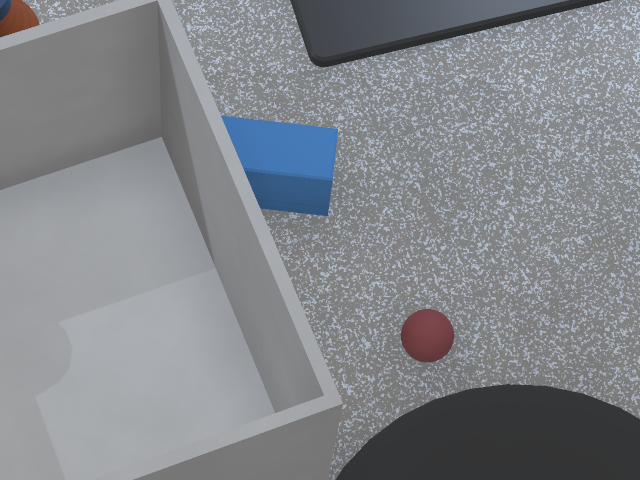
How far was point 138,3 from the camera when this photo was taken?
1.16 metres

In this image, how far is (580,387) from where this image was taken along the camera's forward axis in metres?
1.26

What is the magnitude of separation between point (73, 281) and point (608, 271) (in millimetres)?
326

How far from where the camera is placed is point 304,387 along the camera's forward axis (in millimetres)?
1121

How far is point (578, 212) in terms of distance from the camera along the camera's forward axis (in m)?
1.31

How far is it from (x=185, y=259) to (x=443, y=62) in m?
0.21

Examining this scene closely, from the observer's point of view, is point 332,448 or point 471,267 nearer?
point 332,448

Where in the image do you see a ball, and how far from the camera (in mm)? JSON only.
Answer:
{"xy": [427, 335], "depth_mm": 1240}

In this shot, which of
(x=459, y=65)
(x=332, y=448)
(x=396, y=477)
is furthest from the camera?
(x=459, y=65)

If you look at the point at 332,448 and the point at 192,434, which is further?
the point at 192,434

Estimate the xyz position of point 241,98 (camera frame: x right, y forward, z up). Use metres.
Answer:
(-0.049, 1.330, 0.089)

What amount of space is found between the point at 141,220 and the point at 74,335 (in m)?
0.08

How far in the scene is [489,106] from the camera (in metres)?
1.34

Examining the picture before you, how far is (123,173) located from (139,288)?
0.253 ft

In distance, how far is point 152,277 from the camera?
1275mm

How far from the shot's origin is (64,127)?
1.25 metres

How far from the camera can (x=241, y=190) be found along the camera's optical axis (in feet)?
3.67

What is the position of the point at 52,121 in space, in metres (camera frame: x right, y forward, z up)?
(-0.157, 1.239, 0.069)
